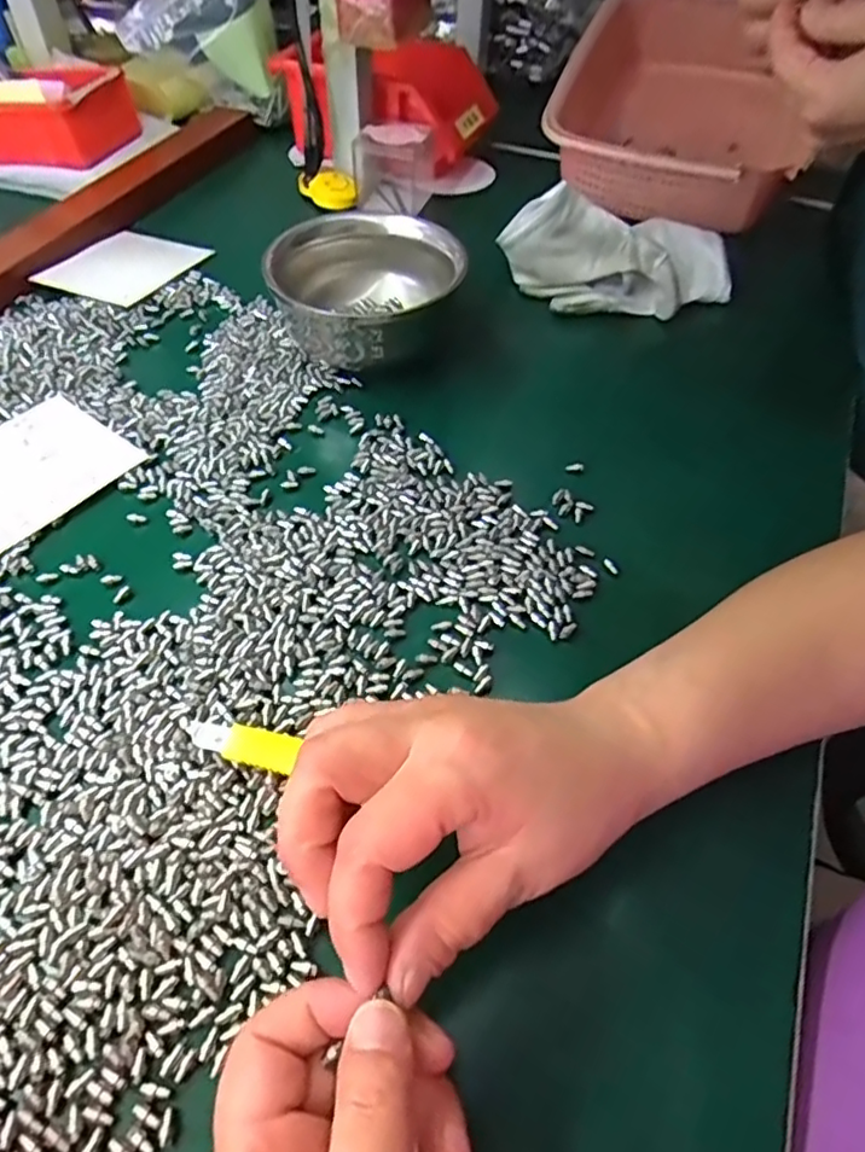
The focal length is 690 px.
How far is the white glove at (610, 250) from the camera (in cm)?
51.2
